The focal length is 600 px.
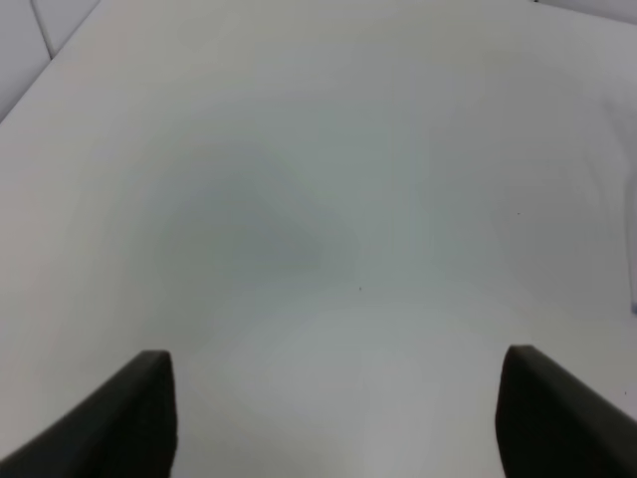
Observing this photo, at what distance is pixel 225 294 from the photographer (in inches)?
15.40

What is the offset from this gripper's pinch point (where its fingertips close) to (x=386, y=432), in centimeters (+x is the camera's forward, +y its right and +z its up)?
(21.8, 3.2, -7.7)

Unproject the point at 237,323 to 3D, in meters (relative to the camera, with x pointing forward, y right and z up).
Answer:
(0.378, -0.054, -0.050)

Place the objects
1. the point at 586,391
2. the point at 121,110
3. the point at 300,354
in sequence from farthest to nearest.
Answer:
1. the point at 121,110
2. the point at 300,354
3. the point at 586,391

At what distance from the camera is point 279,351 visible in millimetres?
368

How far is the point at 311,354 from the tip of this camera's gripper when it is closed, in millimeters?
248

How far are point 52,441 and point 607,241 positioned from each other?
1.433 feet

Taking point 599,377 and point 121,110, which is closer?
point 599,377

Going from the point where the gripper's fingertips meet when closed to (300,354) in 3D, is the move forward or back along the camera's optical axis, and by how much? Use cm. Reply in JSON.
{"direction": "forward", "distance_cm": 24.4}

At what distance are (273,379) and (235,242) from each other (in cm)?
10.7

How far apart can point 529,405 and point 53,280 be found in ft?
1.145

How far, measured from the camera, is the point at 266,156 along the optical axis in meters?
0.474

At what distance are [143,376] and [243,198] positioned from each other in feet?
1.128

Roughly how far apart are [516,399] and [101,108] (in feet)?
1.504

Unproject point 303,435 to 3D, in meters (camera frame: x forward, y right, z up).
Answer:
(0.337, -0.012, -0.107)

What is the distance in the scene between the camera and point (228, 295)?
0.391 m

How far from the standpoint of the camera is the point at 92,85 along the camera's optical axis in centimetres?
51.1

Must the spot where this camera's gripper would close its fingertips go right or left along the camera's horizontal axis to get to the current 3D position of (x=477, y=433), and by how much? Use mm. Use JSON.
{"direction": "right", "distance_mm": 84}

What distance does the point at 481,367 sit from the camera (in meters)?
0.372

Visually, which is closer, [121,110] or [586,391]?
[586,391]

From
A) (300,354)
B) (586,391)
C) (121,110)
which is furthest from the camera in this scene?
(121,110)

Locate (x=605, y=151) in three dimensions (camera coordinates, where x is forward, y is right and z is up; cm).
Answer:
(50.8, 23.5, 7.6)

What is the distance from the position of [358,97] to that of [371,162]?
0.083 meters

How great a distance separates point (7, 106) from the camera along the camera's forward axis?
0.487 meters

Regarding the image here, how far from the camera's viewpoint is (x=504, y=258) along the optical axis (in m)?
0.428

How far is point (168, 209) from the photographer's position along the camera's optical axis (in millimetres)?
432

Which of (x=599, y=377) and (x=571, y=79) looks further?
(x=571, y=79)
